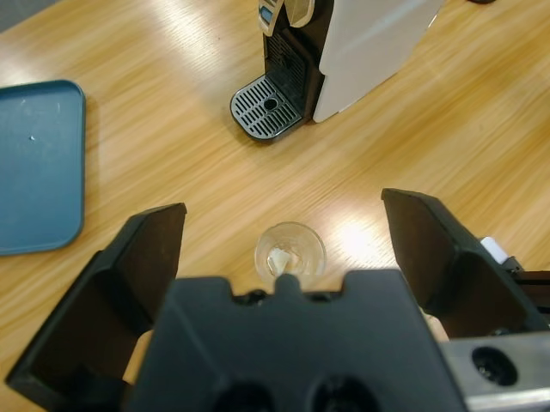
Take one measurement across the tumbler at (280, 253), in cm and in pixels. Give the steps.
True size ~ 9.4 cm
Edges: (254, 253), (326, 255)
Size in pixels = sqrt((326 - 254)**2 + (255 - 253)**2) = 72 px
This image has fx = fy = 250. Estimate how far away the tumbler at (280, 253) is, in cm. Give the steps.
Distance = focal length * true size / size in pixels = 250 * 9.4 / 72 = 32.6 cm
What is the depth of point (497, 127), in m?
0.400
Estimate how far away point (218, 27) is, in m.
0.396
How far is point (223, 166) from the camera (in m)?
0.354
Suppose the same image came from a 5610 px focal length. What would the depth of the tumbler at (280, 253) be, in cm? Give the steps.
Distance = focal length * true size / size in pixels = 5610 * 9.4 / 72 = 732.4 cm
